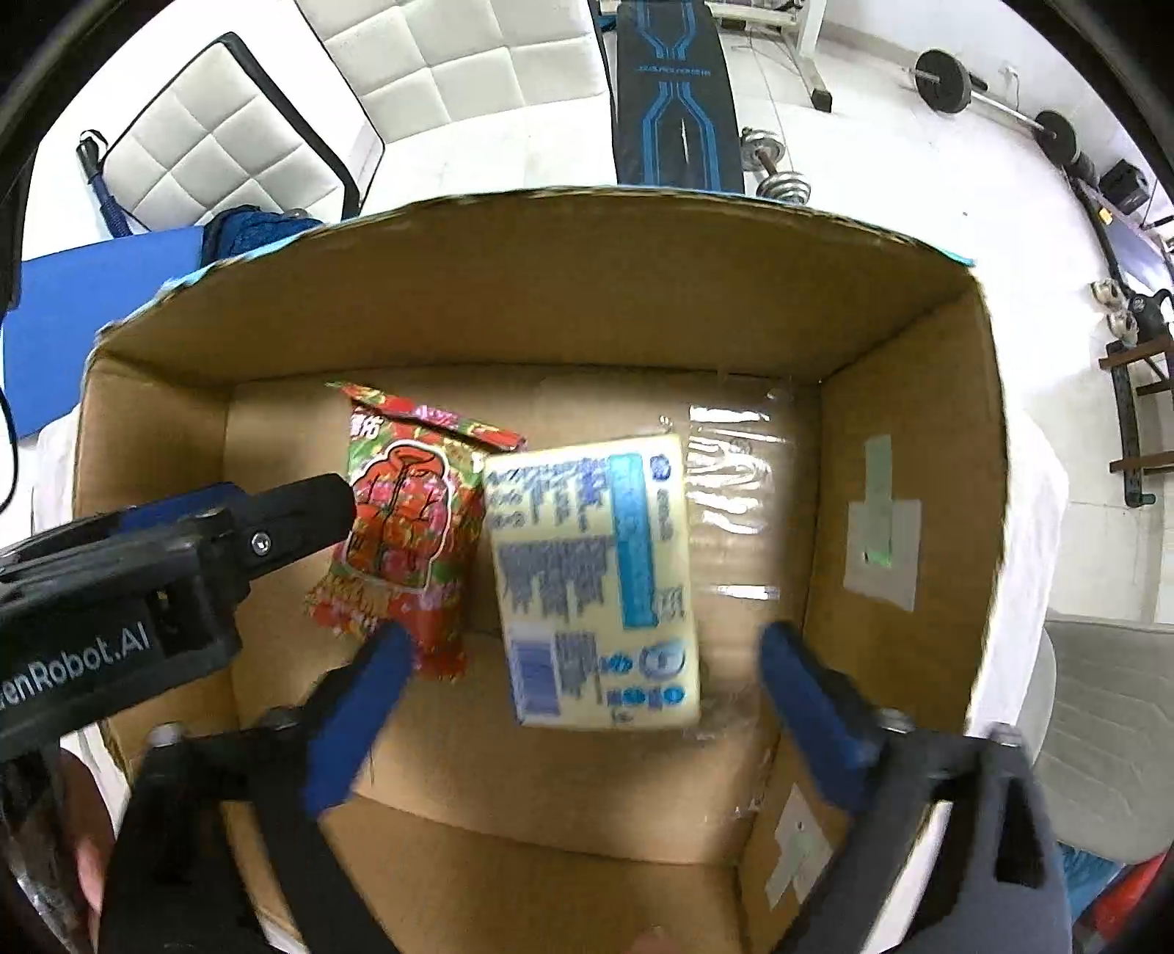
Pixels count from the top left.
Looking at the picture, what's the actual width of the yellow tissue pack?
Approx. 5.7 cm.
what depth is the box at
Approx. 10.0 cm.
